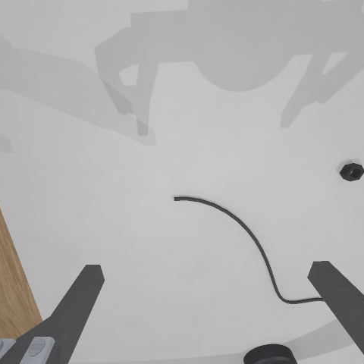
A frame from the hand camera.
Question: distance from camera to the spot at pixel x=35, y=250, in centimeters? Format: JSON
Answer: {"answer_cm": 21.4}

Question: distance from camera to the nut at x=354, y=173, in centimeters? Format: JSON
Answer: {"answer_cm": 18.7}

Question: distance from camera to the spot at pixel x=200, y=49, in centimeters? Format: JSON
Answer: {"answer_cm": 14.3}

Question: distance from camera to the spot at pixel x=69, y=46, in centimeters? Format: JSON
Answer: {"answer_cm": 13.9}

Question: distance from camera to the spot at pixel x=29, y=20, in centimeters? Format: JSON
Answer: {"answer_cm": 13.2}

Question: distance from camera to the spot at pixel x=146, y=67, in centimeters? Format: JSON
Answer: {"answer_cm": 14.6}

